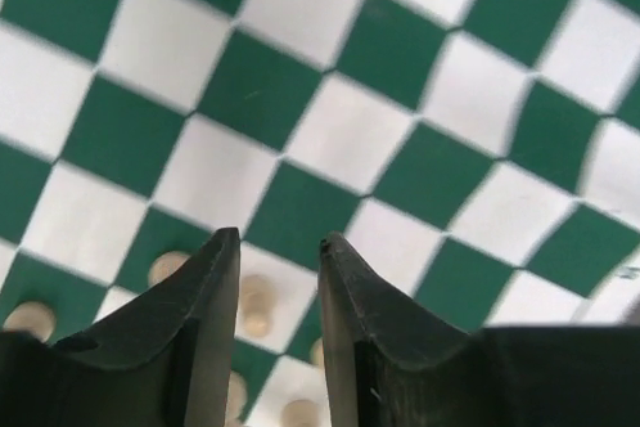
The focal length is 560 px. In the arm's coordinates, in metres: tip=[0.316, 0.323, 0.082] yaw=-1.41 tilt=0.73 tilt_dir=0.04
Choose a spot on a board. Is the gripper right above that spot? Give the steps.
Board: pixel (262, 91)
Spot straight below the gripper: (261, 196)
Offset right in the picture ≈ 0.000 m
Offset up in the picture ≈ 0.040 m
Picture right, in the arm's axes = (cos(yaw), sin(yaw)) = (cos(-1.41), sin(-1.41)) = (0.160, -0.987)
Picture up, in the arm's axes = (-sin(yaw), cos(yaw)) = (0.987, 0.160)
Move = offset right * picture right + offset up * picture up = 0.000 * (0.160, -0.987) + 0.040 * (0.987, 0.160) = (0.039, 0.006) m
Target = tip + move = (0.316, 0.323) + (0.039, 0.006) = (0.355, 0.329) m
Distance to move = sqrt(0.039^2 + 0.006^2) = 0.039 m
Lined up (within 0.02 m)? 0.039 >= 0.02, so no
